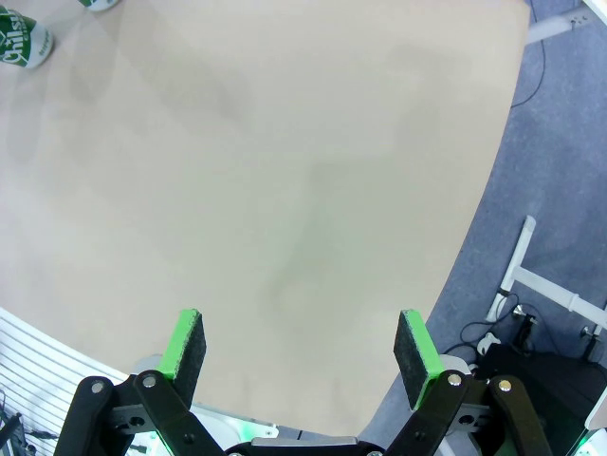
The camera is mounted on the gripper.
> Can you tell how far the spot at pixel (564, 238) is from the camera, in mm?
It's about 1335 mm away.
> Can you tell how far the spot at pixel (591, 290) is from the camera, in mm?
It's about 1432 mm away.
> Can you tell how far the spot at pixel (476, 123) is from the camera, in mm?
It's about 324 mm away.
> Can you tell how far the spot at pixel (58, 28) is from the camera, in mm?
It's about 256 mm away.
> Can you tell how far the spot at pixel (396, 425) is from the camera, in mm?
It's about 1444 mm away.
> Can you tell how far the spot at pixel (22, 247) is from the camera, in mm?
It's about 298 mm away.
